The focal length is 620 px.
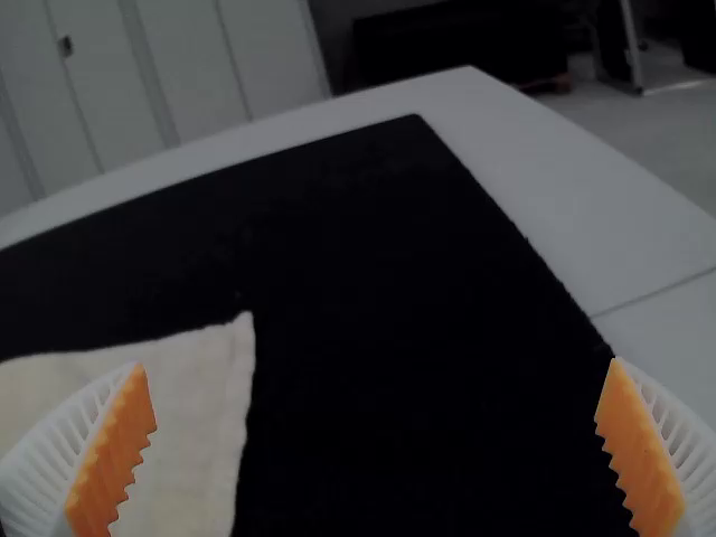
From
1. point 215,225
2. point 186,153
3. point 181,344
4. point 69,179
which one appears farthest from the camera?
point 69,179

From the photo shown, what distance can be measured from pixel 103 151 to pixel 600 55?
304.8 cm

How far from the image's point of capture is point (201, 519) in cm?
33.1

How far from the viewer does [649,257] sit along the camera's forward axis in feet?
1.564

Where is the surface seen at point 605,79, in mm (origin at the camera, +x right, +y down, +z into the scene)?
(1427, -1192, 3257)

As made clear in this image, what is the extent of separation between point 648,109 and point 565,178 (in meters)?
2.677

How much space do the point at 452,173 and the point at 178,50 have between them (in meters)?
3.024

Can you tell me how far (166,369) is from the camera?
467 millimetres

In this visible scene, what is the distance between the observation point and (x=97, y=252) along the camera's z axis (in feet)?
2.324

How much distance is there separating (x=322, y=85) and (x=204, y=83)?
0.696 metres

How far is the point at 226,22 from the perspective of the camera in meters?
3.137

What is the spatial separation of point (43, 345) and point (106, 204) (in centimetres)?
40.2

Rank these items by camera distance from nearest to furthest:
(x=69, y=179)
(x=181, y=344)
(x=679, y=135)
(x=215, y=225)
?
(x=181, y=344) → (x=215, y=225) → (x=679, y=135) → (x=69, y=179)

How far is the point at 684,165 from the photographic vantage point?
7.404 feet

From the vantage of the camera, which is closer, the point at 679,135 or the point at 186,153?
the point at 186,153

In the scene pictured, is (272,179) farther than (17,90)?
No

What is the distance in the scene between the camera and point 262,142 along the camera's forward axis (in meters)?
0.953

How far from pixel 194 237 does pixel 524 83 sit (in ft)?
9.245

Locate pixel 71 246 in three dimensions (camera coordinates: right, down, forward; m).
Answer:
(-0.400, -0.045, 0.751)

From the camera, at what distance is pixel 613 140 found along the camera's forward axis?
2.582m

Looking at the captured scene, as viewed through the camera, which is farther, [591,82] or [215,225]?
[591,82]

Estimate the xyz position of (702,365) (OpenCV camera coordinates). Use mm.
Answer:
(230, 58, 360)

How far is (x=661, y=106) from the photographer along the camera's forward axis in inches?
111.78
